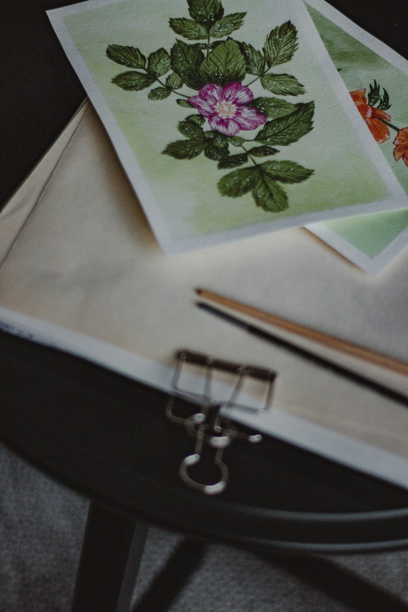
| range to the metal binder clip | 33.2 centimeters. |
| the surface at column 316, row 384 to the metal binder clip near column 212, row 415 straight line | 4.7 centimeters. |
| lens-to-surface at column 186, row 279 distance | 35.1 centimeters. |
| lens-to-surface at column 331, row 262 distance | 36.2 centimeters. |
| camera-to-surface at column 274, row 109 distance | 40.1 centimeters. |
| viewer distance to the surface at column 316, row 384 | 33.1 centimeters. |
